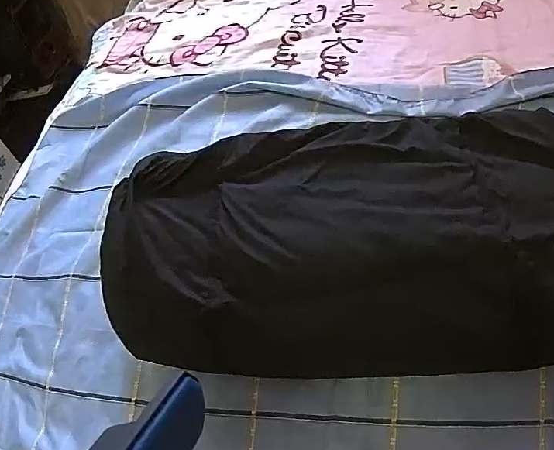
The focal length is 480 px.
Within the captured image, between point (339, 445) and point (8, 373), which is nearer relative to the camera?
point (339, 445)

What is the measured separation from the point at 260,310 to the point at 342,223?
0.359 ft

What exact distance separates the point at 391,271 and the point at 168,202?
0.249m

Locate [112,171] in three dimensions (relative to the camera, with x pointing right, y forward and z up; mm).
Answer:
(-277, 760, 87)

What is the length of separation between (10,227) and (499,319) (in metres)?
0.791

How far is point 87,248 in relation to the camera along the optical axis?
0.681m

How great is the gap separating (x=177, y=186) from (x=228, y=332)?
167mm

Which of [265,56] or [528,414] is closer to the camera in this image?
[528,414]

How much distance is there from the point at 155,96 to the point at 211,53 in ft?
0.478

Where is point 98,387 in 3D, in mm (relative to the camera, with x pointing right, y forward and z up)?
(-237, 557, -198)

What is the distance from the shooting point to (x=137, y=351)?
0.514m

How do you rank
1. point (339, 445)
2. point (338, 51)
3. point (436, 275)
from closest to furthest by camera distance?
point (436, 275), point (339, 445), point (338, 51)

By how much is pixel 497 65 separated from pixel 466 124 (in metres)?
0.307

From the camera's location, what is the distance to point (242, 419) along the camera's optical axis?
0.495 m

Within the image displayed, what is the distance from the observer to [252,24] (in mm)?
901

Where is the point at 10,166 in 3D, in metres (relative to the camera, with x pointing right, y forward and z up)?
(-1.014, 1.576, 0.211)

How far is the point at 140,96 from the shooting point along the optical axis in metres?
0.830

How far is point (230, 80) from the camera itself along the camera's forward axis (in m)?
0.770

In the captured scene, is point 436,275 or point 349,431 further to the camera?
point 349,431

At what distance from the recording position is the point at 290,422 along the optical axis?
18.86 inches

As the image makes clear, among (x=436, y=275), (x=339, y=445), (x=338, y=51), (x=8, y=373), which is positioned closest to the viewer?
(x=436, y=275)

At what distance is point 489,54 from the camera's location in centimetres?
70.5

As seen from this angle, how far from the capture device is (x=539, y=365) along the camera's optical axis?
1.309 feet
